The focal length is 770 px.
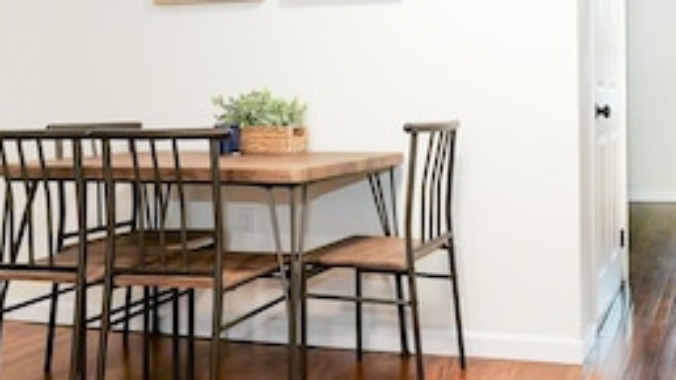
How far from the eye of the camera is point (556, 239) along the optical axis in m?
2.74

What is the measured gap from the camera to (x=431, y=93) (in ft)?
9.58

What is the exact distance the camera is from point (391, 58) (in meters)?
2.98

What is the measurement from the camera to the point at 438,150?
2.78 meters

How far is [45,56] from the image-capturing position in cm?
373

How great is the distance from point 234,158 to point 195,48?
0.95 meters

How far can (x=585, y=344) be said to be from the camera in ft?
9.07

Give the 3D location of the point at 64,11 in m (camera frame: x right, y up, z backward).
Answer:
(-1.15, 0.79, -3.67)

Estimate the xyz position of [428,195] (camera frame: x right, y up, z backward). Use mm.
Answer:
(344, -18, -2862)

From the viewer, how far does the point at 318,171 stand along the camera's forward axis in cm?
227

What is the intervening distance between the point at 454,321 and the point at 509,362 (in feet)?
0.87

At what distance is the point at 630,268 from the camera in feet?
13.9

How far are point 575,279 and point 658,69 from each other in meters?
4.69

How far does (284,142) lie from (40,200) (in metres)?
1.43

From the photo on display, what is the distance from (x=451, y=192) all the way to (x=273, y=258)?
0.73 m

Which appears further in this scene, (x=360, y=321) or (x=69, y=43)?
(x=69, y=43)

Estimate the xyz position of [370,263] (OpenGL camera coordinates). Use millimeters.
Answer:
(117, -225, -2481)

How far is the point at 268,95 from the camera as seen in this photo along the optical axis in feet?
9.73

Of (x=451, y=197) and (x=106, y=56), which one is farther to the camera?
(x=106, y=56)

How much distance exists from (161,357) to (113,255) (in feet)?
2.89

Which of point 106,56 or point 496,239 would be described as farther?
point 106,56
